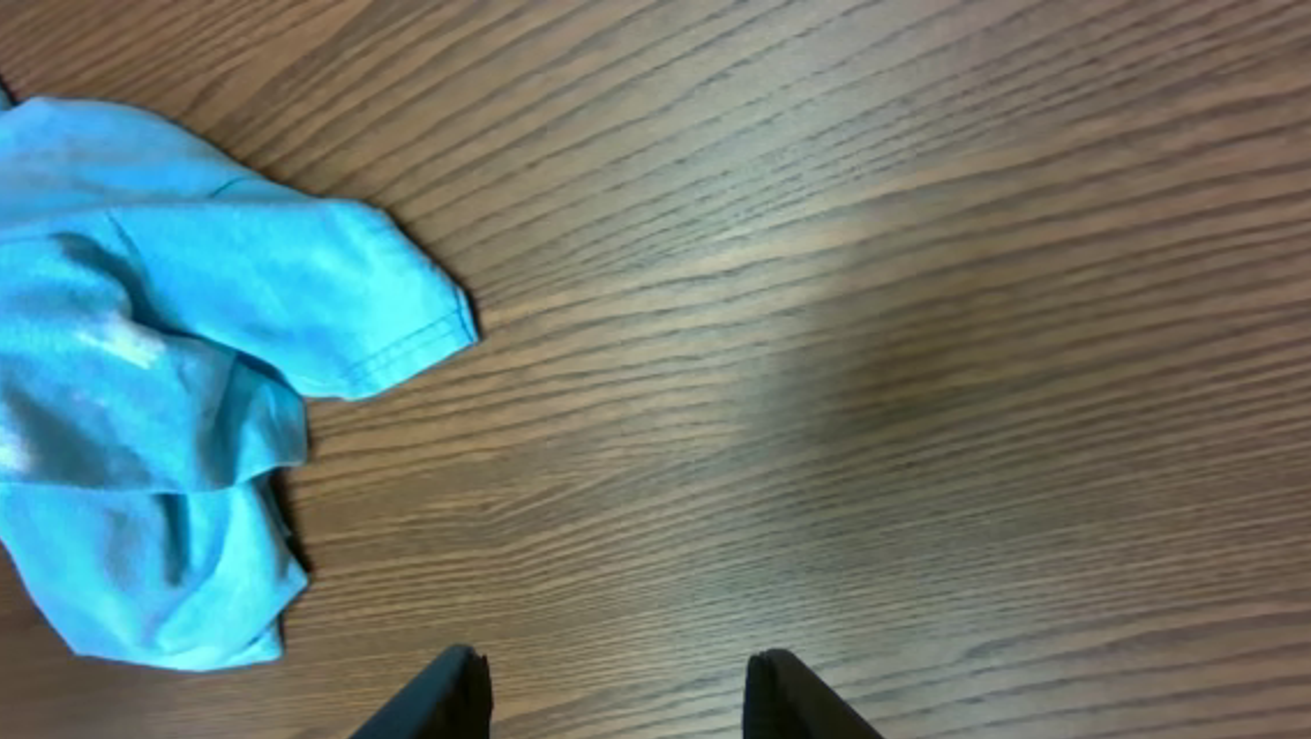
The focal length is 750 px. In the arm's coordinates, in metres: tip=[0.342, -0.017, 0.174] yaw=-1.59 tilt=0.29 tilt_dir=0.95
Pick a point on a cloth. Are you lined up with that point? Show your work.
Cloth: pixel (130, 296)
Going straight down, the gripper lands at: (740, 379)
Gap right in the image ≈ -0.230 m
Gap up in the image ≈ 0.027 m
Image right, in the arm's axes = (cos(yaw), sin(yaw)) = (cos(-1.59), sin(-1.59)) = (-0.019, -1.000)
Image up, in the arm's axes = (-sin(yaw), cos(yaw)) = (1.000, -0.019)
Move = gap right · image right + gap up · image up = -0.230 · (-0.019, -1.000) + 0.027 · (1.000, -0.019) = (0.031, 0.229) m
Goal = tip + move = (0.342, -0.017) + (0.031, 0.229) = (0.373, 0.212) m
Length of the move = √(0.031² + 0.229²) = 0.231 m
Lined up (within 0.02 m)? 0.231 ≥ 0.02, so no
